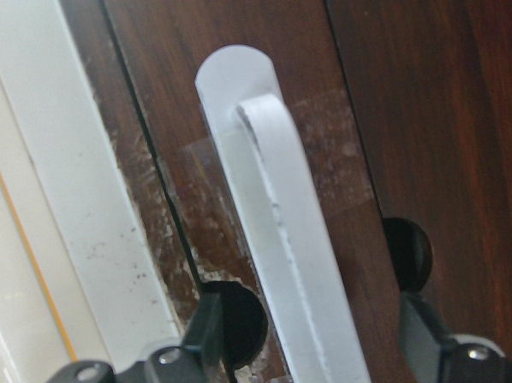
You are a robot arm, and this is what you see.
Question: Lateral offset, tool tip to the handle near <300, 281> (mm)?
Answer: Left 5 millimeters

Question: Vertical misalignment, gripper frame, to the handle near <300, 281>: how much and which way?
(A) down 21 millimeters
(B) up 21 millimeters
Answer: B

